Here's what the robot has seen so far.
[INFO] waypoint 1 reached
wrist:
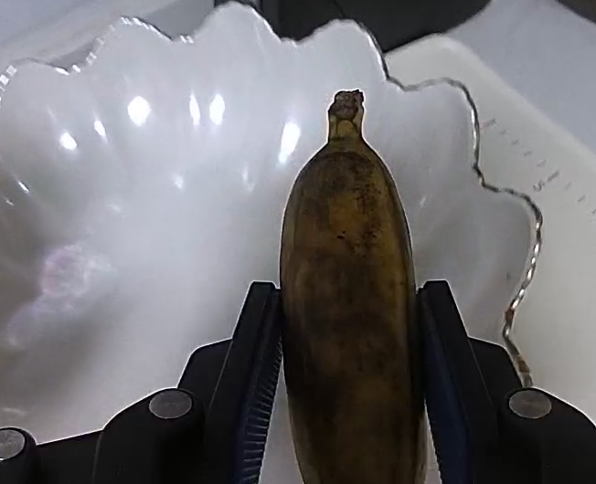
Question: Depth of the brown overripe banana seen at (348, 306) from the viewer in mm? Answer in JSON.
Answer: {"answer_mm": 109}

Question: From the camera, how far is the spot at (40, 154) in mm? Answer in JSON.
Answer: {"answer_mm": 274}

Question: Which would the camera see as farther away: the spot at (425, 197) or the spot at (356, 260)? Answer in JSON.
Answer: {"answer": "spot at (425, 197)"}

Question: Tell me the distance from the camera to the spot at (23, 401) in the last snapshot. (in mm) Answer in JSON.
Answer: {"answer_mm": 229}

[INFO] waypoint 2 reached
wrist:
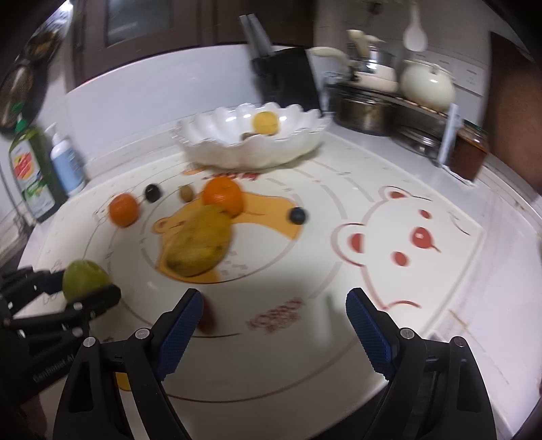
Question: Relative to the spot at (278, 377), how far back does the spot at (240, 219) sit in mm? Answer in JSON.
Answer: {"answer_mm": 118}

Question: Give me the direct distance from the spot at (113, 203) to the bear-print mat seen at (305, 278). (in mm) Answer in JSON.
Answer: {"answer_mm": 247}

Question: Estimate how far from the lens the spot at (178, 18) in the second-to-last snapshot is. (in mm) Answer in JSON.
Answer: {"answer_mm": 335}

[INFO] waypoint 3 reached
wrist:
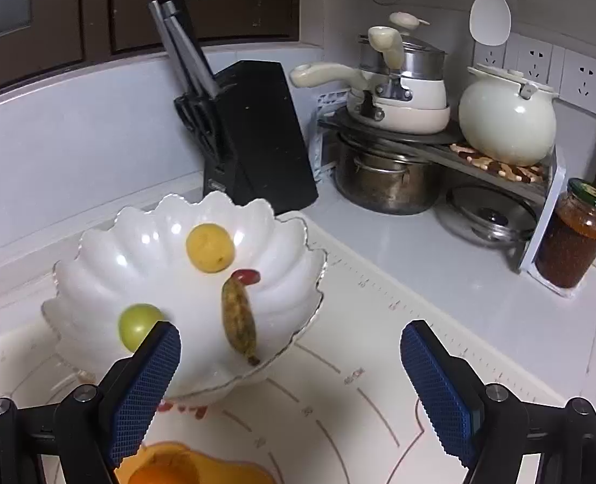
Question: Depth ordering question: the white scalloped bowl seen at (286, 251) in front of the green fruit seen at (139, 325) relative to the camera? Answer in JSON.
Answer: {"answer": false}

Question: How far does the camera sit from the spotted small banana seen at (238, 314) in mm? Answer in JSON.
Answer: {"answer_mm": 303}

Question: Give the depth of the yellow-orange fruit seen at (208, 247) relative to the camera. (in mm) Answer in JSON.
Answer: {"answer_mm": 360}

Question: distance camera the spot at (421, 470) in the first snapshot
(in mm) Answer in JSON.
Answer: {"answer_mm": 101}

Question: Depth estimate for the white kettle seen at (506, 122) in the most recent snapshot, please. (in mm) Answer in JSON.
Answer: {"answer_mm": 363}

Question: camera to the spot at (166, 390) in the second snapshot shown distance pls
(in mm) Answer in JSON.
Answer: {"answer_mm": 101}

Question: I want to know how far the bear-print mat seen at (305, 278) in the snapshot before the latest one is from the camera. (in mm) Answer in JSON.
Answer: {"answer_mm": 174}

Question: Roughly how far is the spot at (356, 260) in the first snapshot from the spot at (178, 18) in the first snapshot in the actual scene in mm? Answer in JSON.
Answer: {"answer_mm": 279}

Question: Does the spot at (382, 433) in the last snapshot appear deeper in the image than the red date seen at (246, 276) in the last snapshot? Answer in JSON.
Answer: {"answer": false}

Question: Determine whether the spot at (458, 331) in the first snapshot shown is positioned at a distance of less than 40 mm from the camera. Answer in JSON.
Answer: {"answer": false}

